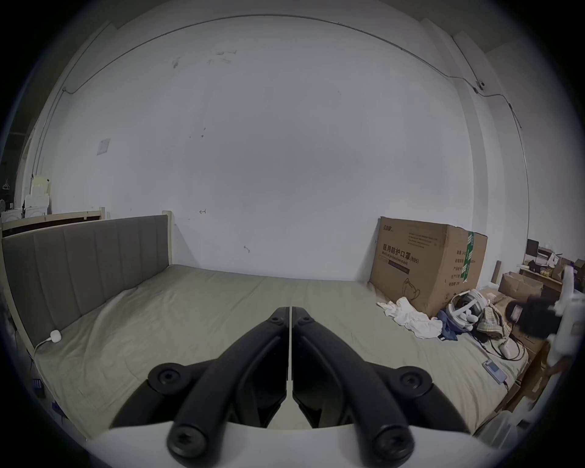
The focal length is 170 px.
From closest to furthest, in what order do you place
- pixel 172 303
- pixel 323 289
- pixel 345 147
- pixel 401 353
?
pixel 401 353, pixel 172 303, pixel 323 289, pixel 345 147

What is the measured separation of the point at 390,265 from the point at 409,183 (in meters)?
0.719

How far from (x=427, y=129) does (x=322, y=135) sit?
110.8 cm

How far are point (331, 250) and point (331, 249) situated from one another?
0.011m

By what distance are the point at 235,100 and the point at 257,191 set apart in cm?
74.3

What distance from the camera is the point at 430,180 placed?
117.8 centimetres

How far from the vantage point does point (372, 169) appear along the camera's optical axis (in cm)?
112.7

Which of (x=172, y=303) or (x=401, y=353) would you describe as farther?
(x=172, y=303)

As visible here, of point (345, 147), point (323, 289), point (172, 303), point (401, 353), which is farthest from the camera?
point (345, 147)

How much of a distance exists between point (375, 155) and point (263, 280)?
119.6 cm

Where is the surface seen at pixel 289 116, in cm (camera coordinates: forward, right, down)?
(103.3, -2.1, -82.5)

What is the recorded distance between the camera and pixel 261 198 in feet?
3.612

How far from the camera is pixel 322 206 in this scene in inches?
44.82

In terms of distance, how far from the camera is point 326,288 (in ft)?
3.371

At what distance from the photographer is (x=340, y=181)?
112.4cm

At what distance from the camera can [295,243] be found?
1158 mm

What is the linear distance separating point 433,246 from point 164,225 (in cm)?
158.0

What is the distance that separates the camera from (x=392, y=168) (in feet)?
3.728

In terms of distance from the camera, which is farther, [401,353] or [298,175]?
[298,175]

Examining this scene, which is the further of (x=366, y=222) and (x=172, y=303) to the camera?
(x=366, y=222)

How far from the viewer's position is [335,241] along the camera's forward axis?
1.179 metres

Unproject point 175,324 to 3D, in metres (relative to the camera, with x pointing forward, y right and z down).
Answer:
(0.486, -0.432, 0.332)

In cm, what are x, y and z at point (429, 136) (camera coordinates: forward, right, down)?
(111.5, 128.9, -93.0)
